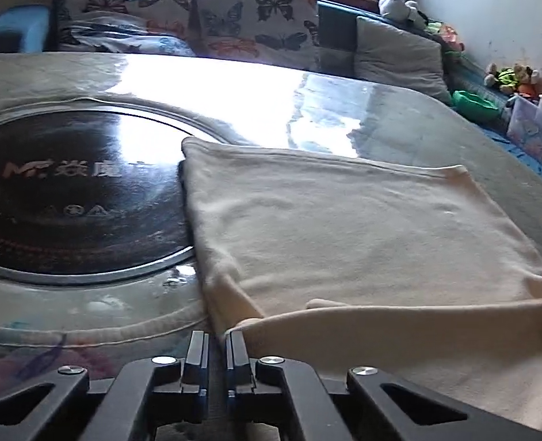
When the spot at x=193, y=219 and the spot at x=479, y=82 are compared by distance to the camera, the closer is the spot at x=193, y=219.
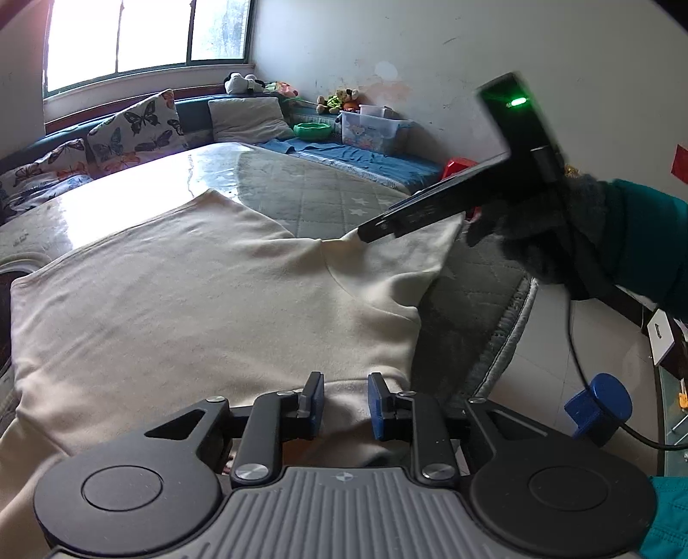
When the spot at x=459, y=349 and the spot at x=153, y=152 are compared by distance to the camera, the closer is the spot at x=459, y=349.
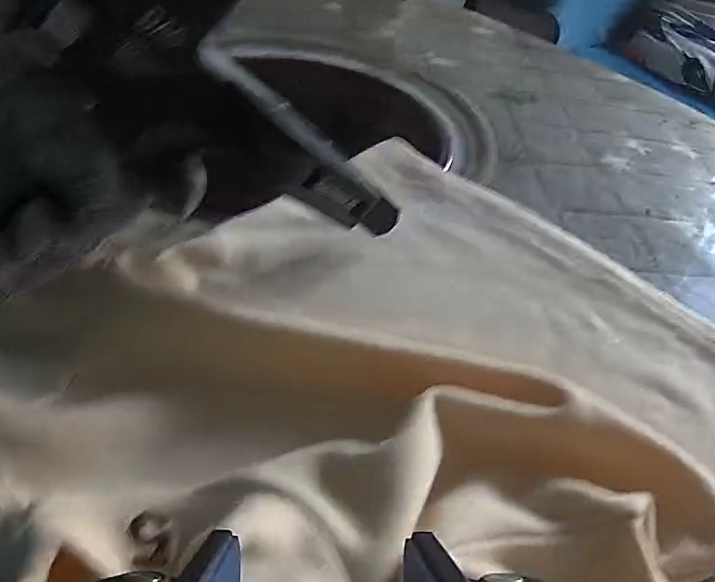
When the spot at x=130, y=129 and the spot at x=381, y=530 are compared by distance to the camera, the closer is the spot at x=381, y=530.
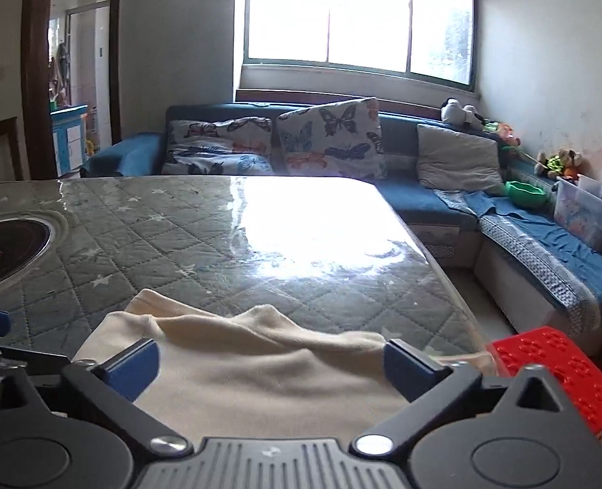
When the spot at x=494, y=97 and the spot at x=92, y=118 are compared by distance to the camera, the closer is the spot at x=494, y=97.
